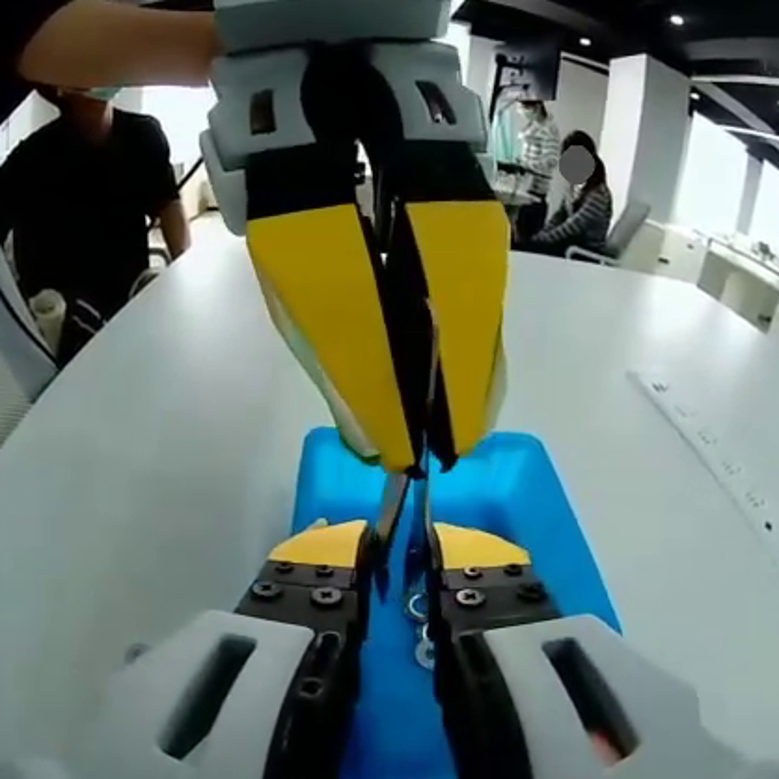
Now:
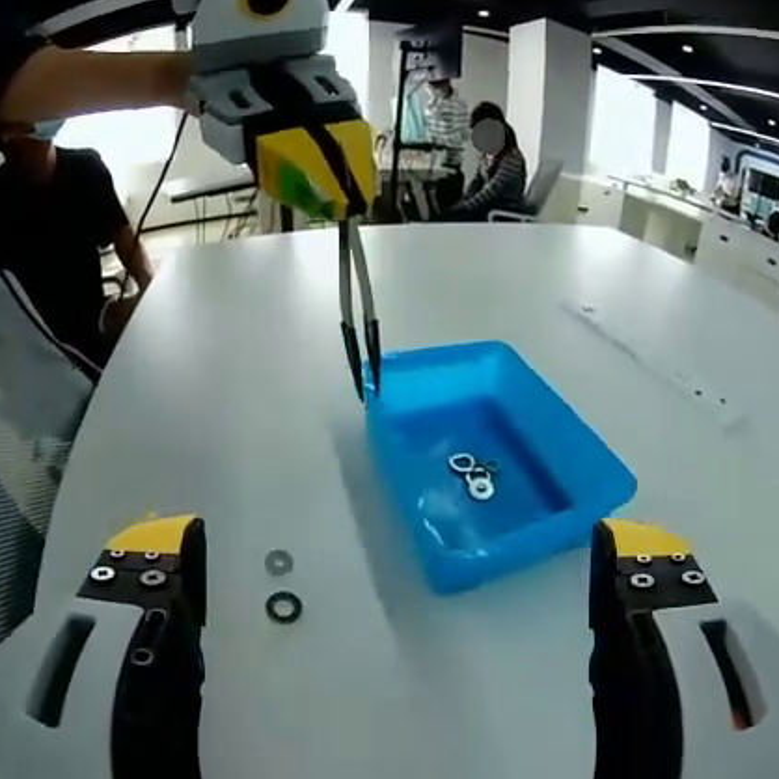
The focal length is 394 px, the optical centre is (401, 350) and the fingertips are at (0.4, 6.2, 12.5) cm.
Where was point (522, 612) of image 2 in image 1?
out of view
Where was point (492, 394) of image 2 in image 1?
[502, 501]
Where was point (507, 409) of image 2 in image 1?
[515, 522]
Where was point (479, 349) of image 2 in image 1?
[504, 444]
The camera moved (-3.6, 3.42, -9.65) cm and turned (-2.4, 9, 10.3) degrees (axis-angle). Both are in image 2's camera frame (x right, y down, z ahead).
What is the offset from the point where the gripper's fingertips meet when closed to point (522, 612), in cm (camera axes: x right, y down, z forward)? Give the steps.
Match in image 1: out of view, so can't triangulate
Depth ~ 16.8 cm
Right of the camera ~ 6.4 cm
Down from the camera ~ 13.9 cm
Offset = (right, down, depth) - fingertips = (6.4, 13.9, 16.8) - (0.4, 6.2, 12.5) = (6.0, 7.7, 4.3) cm
Would closing now pinch that exact spot? no
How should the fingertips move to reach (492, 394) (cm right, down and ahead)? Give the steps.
Match in image 1: (502, 501)
Lens distortion: too large to triangulate
Depth ~ 32.1 cm
Right of the camera ~ 7.6 cm
Down from the camera ~ 3.7 cm
Offset = (right, down, depth) - fingertips = (7.6, 3.7, 32.1) - (0.4, 6.2, 12.5) = (7.2, -2.5, 19.6) cm
Would closing now pinch that exact spot? no
